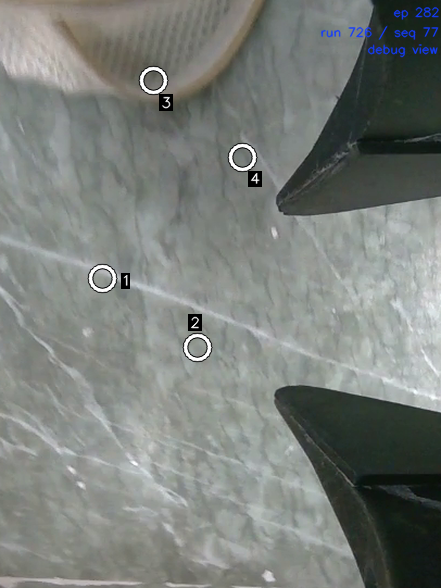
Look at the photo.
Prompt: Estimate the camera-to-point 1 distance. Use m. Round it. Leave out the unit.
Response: 0.24

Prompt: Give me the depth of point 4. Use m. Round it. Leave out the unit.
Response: 0.21

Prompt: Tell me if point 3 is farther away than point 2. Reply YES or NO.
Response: NO

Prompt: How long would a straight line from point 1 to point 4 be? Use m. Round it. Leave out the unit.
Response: 0.09

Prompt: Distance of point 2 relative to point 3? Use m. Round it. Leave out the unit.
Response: 0.13

